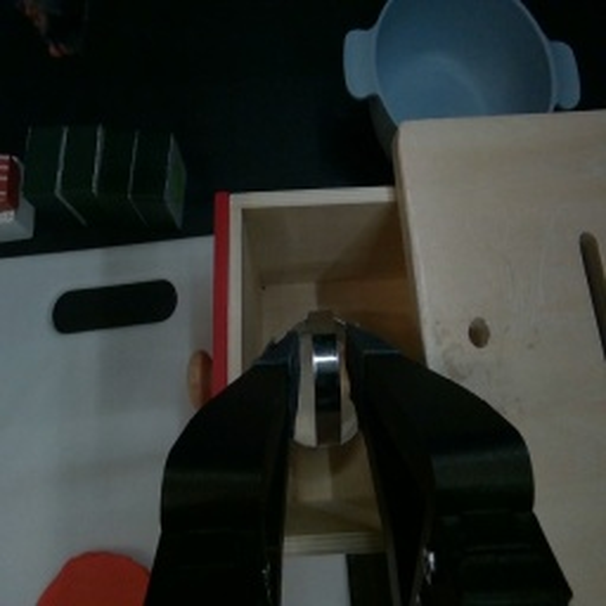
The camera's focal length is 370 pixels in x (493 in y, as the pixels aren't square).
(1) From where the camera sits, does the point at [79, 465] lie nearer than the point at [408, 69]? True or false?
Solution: True
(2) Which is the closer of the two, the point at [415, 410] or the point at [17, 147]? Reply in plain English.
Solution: Pretty sure it's the point at [415, 410].
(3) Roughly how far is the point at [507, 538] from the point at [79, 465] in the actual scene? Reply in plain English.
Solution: The distance is about 271 mm.
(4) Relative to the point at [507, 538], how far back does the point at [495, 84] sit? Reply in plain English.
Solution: About 221 mm.
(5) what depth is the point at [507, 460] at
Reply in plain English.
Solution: I'd say 71 mm.
